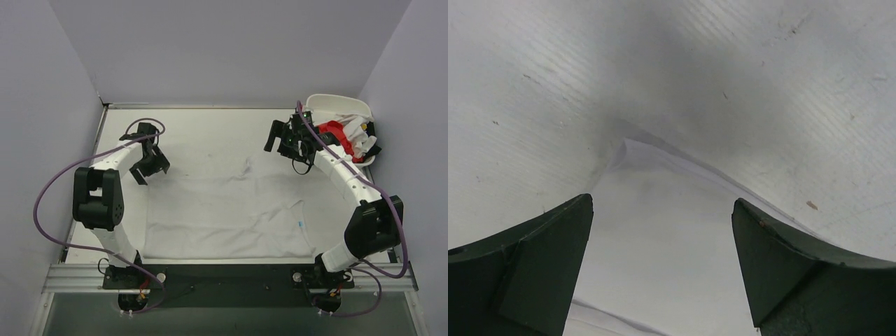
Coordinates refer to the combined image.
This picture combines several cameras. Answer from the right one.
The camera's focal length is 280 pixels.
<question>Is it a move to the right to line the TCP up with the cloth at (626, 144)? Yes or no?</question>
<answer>No</answer>
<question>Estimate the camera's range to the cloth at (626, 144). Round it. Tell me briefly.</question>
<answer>Seen from the camera, the cloth at (626, 144) lies at a depth of 0.17 m.</answer>
